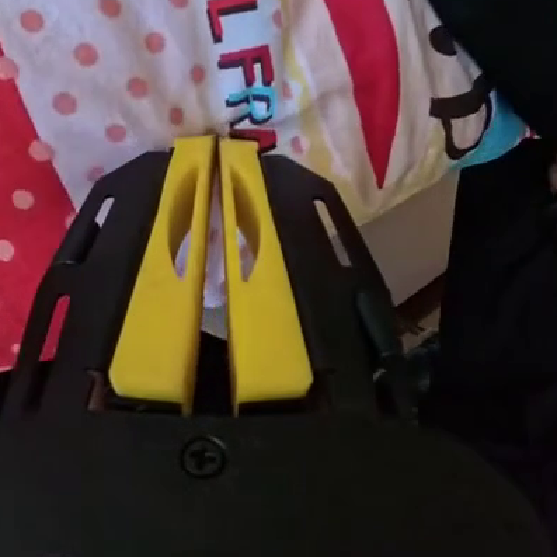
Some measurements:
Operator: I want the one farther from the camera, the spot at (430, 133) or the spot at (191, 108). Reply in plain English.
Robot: In this photo, of the spot at (430, 133) and the spot at (191, 108), the more distant one is the spot at (430, 133).
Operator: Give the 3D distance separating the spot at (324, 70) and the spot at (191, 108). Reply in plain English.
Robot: Going straight from the spot at (324, 70) to the spot at (191, 108) covers 7.8 cm.
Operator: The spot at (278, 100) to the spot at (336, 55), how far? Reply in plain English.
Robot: From the spot at (278, 100) to the spot at (336, 55) it is 4.5 cm.
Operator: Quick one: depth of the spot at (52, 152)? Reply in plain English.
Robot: The distance between the camera and the spot at (52, 152) comes out to 13.8 cm.
